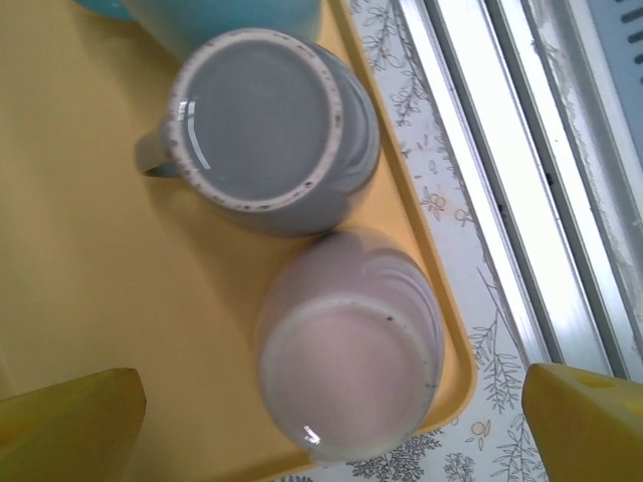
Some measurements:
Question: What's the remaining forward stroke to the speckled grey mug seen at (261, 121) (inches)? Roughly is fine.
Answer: The speckled grey mug seen at (261, 121) is 2 inches ahead.

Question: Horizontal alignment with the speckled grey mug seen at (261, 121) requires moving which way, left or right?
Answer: I'm going with left.

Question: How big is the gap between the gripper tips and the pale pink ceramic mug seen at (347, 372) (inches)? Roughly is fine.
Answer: Something like 1 inch.

